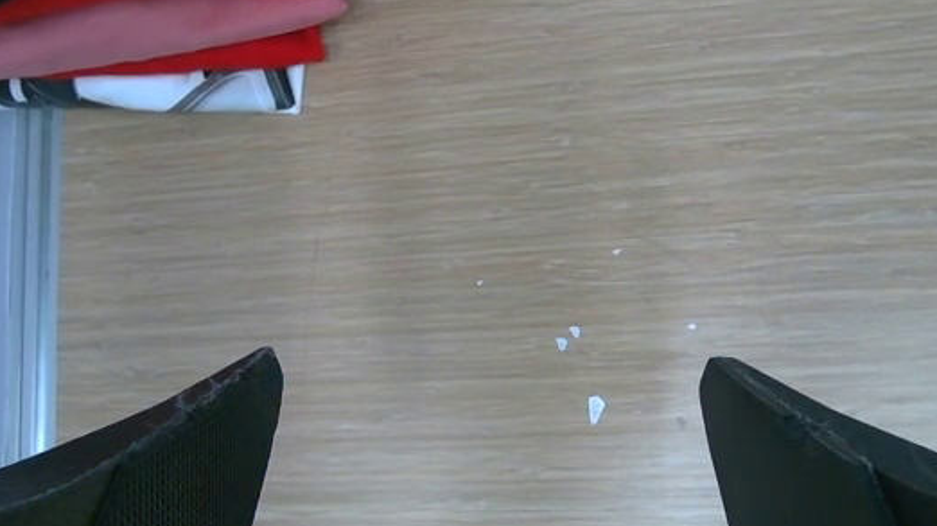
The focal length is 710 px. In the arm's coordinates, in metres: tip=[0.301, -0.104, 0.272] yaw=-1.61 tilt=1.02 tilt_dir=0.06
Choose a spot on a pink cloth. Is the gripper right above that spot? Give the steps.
Pink cloth: at (146, 27)
Spot straight below the gripper: (569, 375)
Gap right in the picture ≈ -0.225 m
Gap up in the picture ≈ 0.187 m
Picture right, in the arm's axes = (cos(yaw), sin(yaw)) = (cos(-1.61), sin(-1.61)) = (-0.039, -0.999)
Picture up, in the arm's axes = (-sin(yaw), cos(yaw)) = (0.999, -0.039)
Move = gap right × picture right + gap up × picture up = -0.225 × (-0.039, -0.999) + 0.187 × (0.999, -0.039) = (0.196, 0.217) m
Target = tip + move = (0.301, -0.104) + (0.196, 0.217) = (0.497, 0.113) m
Length of the move = √(0.196² + 0.217²) = 0.292 m
Lined up (within 0.02 m)? 0.292 ≥ 0.02, so no
